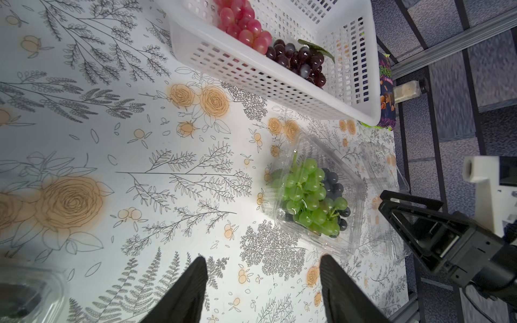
Where does the green leaf seen at 320,48 sit relative to the end effector, in its frame, along all three axes?
Options: 100mm to the right; 107mm down; 289mm forward | 100mm to the right; 107mm up; 289mm forward | 100mm to the left; 107mm up; 289mm forward | 100mm to the left; 107mm down; 289mm forward
Answer: 100mm to the right; 107mm up; 289mm forward
How much farther forward along the gripper's axis is the white basket seen at 334,24 than the fingertips?
Options: 1254mm | 219mm | 392mm | 701mm
Answer: 392mm
You're trying to reach the white basket seen at 334,24. Move left or right?
Options: left | right
Answer: right
image from the wrist: is it up or down to get on the white basket seen at 334,24
Options: up | down
Answer: up
